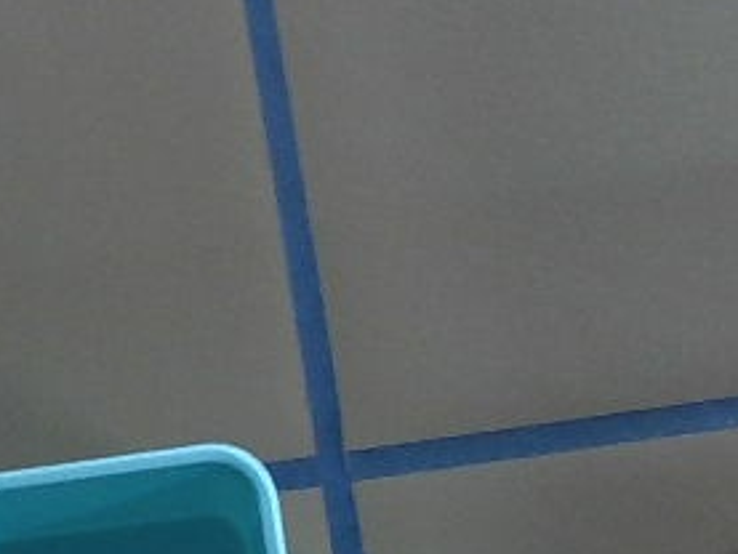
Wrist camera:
I'd like the distance from the camera to the spot at pixel x=656, y=286. No need to be exact. -> around 16 in
What is the depth value of the spot at pixel x=65, y=366? No need to be exact. -> around 15 in
Give me the range from the camera to the spot at pixel x=251, y=9. No need to be exact. -> around 16 in
